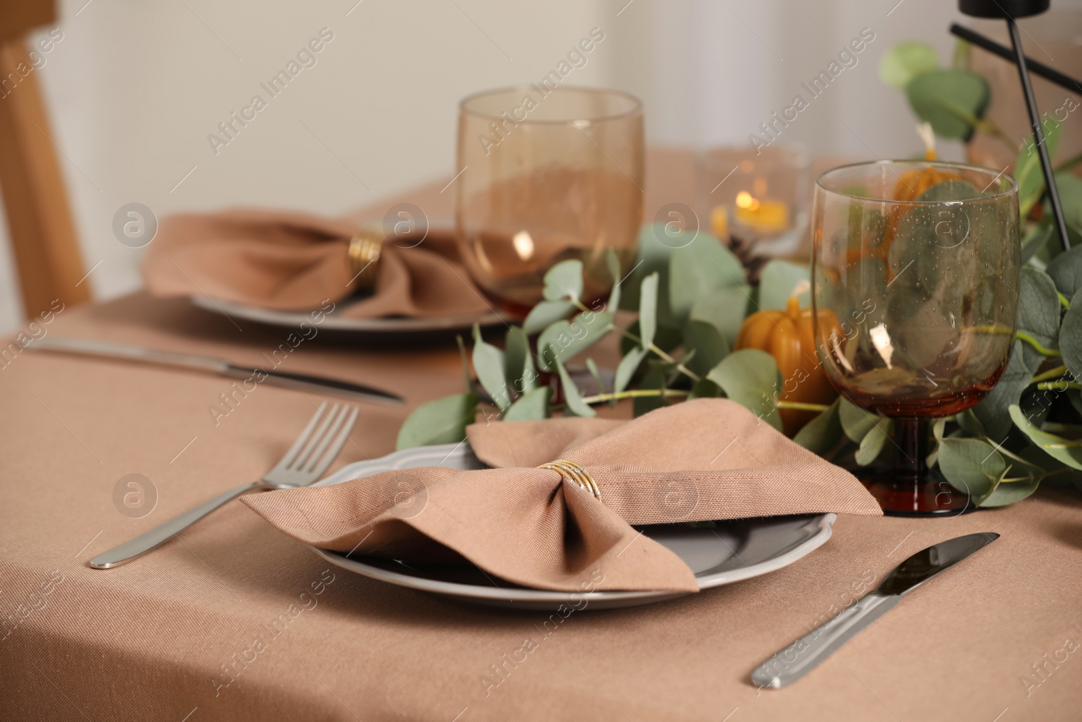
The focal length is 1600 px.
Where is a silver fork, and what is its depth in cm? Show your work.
Location: (279, 478)
Edges: (95, 568), (355, 419)
Span in pixels = sqrt((355 - 95)^2 + (568 - 419)^2) = 300 px
True span ≈ 13.4 cm
Depth = focal length * true span / span in pixels = 1600 * 13.4 / 300 = 71.5 cm
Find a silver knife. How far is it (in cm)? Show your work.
Location: (216, 369)
Edges: (30, 343), (404, 402)
Span in pixels = sqrt((404 - 30)^2 + (402 - 343)^2) = 379 px
True span ≈ 19.9 cm
Depth = focal length * true span / span in pixels = 1600 * 19.9 / 379 = 84.0 cm
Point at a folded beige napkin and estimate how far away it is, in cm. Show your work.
Location: (562, 511)
Edges: (255, 511), (853, 476)
Span in pixels = sqrt((853 - 255)^2 + (511 - 476)^2) = 599 px
True span ≈ 22.4 cm
Depth = focal length * true span / span in pixels = 1600 * 22.4 / 599 = 59.8 cm
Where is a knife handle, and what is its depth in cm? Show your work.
Location: (130, 354)
Edges: (35, 341), (227, 367)
Span in pixels = sqrt((227 - 35)^2 + (367 - 341)^2) = 194 px
True span ≈ 10.5 cm
Depth = focal length * true span / span in pixels = 1600 * 10.5 / 194 = 86.6 cm
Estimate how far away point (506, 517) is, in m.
0.587
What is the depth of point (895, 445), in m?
0.668
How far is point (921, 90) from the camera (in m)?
0.971
